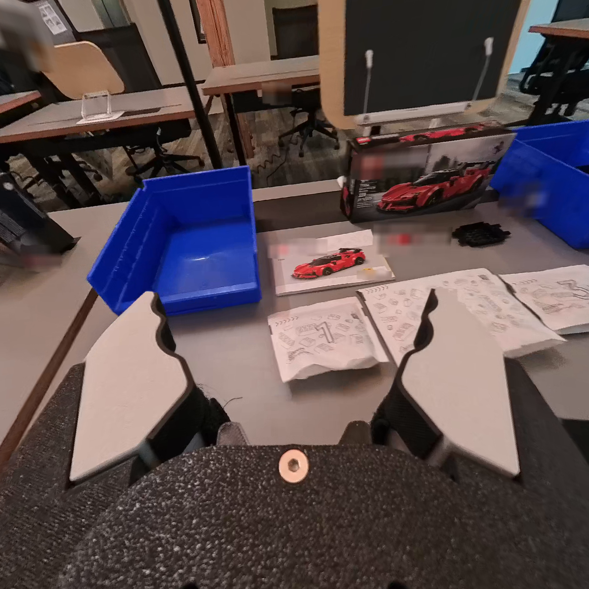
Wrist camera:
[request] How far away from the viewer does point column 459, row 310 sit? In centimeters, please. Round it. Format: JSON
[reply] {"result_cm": 10}
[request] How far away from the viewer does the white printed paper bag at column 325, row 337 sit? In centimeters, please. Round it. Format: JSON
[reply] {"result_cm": 31}
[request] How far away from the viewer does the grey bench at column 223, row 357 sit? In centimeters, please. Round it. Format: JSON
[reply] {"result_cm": 34}
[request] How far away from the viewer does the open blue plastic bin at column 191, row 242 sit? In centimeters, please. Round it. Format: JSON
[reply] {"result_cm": 51}
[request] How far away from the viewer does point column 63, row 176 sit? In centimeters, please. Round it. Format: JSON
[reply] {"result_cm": 251}
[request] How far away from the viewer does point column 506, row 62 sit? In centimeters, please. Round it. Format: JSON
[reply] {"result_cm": 44}
